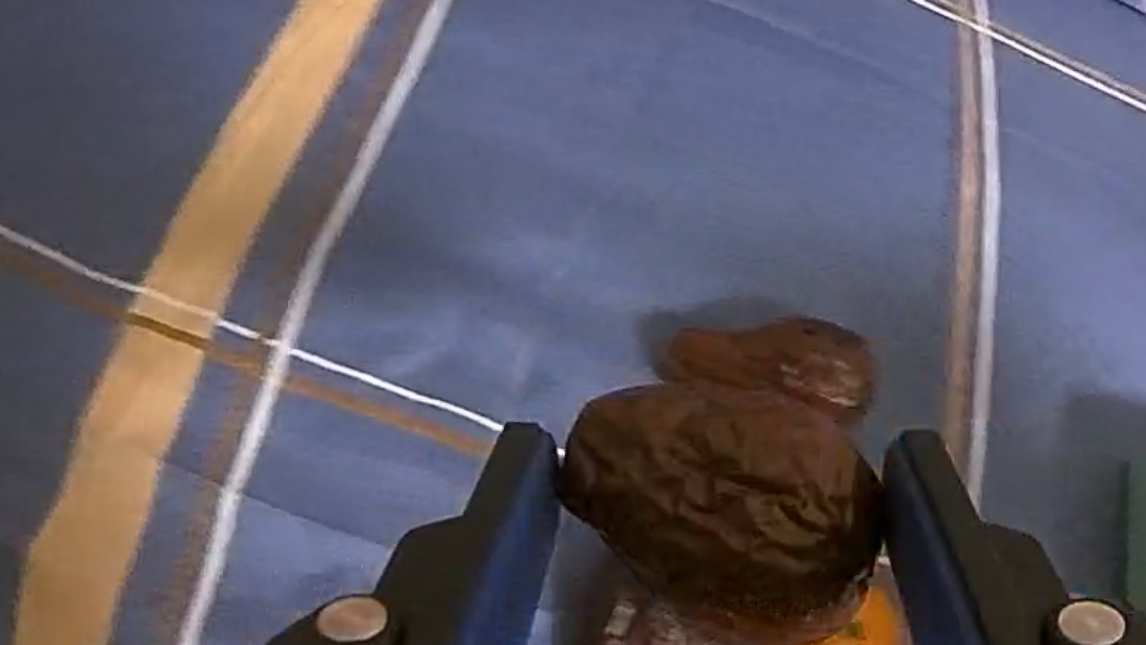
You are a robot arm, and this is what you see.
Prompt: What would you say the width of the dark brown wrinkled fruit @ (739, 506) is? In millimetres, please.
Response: 42 millimetres.

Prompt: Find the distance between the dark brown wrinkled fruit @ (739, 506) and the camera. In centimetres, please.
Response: 10.7 centimetres.

